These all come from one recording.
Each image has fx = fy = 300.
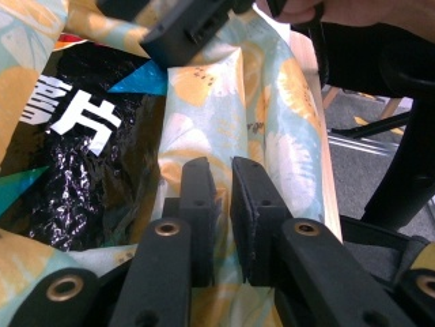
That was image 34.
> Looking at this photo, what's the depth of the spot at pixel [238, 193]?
Around 9.0 cm.
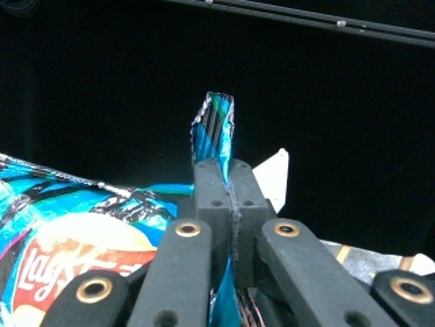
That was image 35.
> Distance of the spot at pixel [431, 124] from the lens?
About 110.0 cm.
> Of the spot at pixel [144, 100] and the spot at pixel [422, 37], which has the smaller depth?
Closer: the spot at pixel [422, 37]
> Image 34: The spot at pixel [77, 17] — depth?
I'd estimate 14.2 cm.
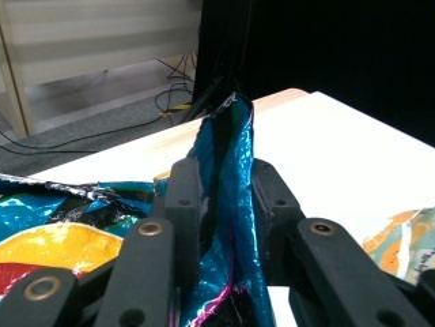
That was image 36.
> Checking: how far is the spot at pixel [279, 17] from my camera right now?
That's 142.3 cm.
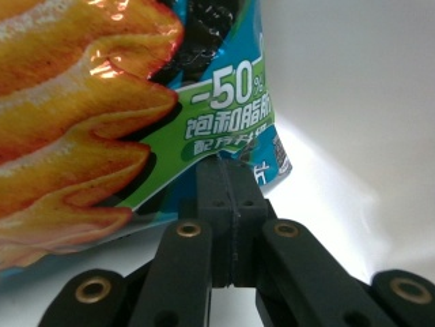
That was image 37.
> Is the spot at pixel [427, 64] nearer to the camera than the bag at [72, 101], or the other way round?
The bag at [72, 101] is the nearer one.
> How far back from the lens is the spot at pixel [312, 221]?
Maybe 13.7 cm.
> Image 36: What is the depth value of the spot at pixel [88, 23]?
The camera is 127.9 cm from the spot at pixel [88, 23].
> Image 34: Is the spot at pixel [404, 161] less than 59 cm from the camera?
Yes
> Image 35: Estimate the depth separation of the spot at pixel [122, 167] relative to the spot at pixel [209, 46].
Roughly 27.4 cm farther from the camera.
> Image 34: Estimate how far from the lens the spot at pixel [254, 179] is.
It's about 9.3 cm away.
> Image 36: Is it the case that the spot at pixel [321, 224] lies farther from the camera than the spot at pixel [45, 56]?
No
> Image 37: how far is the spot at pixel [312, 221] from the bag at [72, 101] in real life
About 11.1 cm apart.
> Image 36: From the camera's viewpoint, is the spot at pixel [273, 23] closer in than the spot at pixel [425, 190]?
No
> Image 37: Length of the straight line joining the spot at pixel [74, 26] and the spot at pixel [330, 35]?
Estimated: 9.6 cm.
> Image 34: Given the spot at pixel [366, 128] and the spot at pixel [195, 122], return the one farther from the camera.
The spot at pixel [366, 128] sits farther back.
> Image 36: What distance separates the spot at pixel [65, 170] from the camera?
Depth: 31.3 cm.
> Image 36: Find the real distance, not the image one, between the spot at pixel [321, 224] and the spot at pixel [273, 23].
Around 156.5 cm, point to point.
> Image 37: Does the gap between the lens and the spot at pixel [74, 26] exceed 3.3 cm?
Yes
